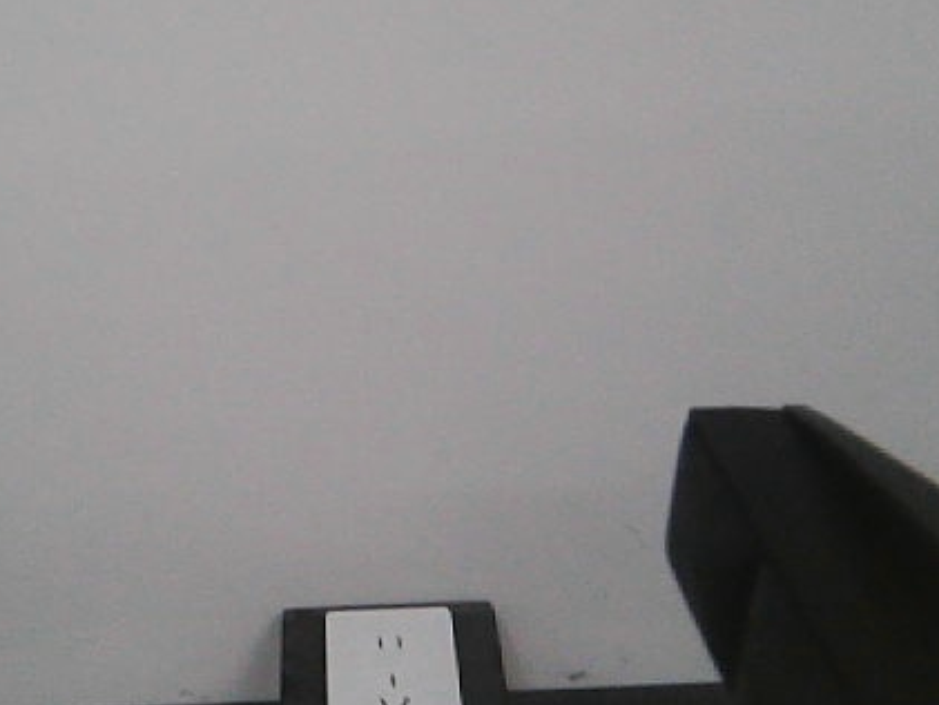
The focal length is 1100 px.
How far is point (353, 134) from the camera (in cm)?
73.1
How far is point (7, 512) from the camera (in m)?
0.77
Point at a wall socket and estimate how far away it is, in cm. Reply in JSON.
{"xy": [393, 668], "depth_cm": 72.7}
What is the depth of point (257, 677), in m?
0.79
